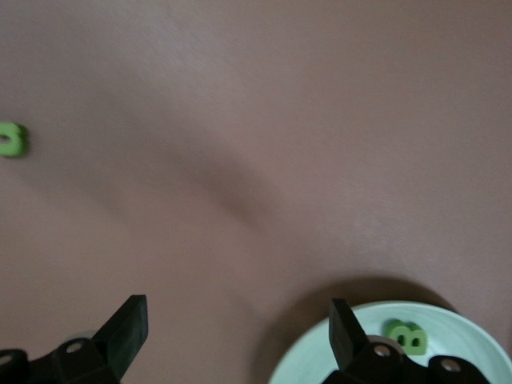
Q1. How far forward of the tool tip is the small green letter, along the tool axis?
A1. 7.0 centimetres

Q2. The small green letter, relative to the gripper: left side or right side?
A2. left

